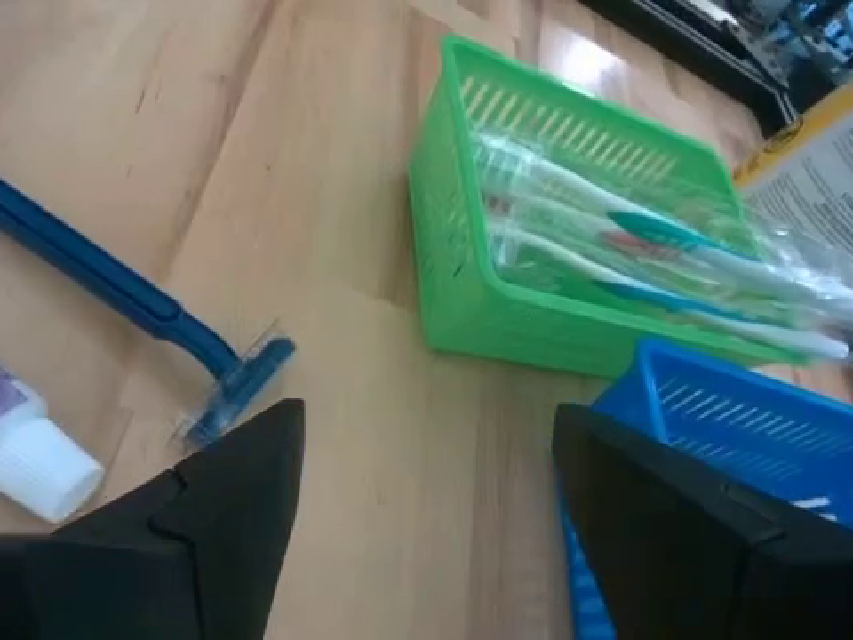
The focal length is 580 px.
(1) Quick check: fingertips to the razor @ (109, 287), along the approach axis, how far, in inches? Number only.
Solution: 1.9
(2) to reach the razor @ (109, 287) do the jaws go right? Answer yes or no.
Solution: no
